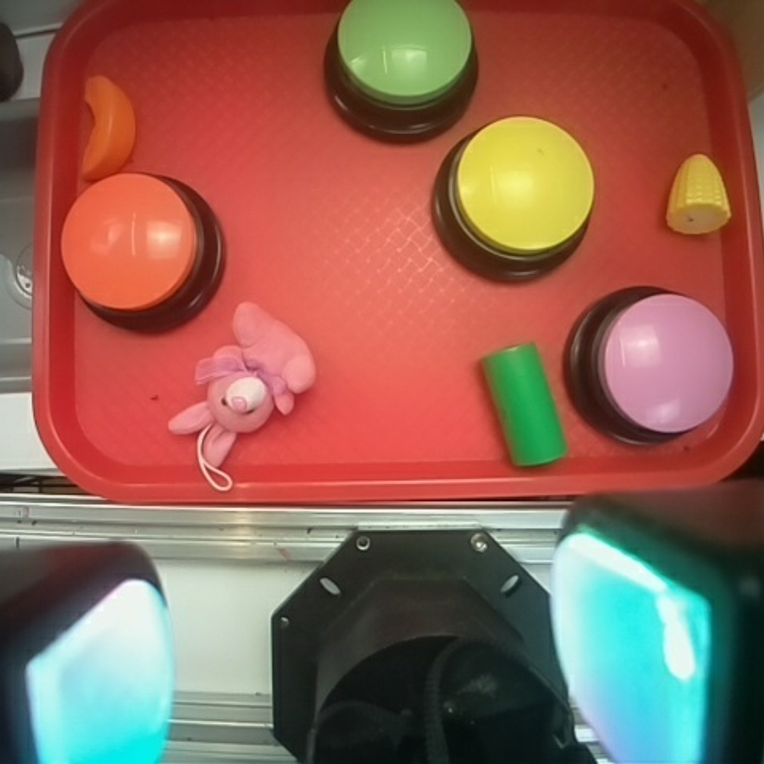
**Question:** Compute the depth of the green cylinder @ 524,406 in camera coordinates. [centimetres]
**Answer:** 27.8 cm.

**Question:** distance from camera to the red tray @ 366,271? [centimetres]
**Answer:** 30.0 cm.

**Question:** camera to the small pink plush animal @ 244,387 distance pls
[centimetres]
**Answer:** 26.3 cm.

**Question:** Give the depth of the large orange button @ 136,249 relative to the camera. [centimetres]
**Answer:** 26.3 cm.

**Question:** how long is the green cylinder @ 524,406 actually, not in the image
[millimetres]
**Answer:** 65 mm.

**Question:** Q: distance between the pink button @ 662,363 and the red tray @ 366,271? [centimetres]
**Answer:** 16.7 cm.

